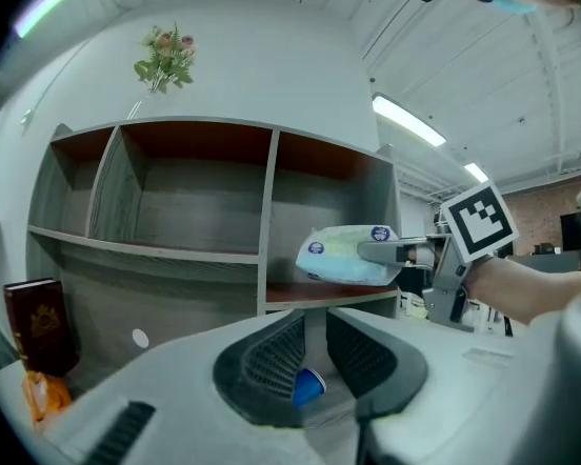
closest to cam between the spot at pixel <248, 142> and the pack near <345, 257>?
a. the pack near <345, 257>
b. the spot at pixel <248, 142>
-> a
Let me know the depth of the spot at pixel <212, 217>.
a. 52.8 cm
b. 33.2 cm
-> b
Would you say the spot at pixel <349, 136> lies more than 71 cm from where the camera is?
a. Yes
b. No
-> b
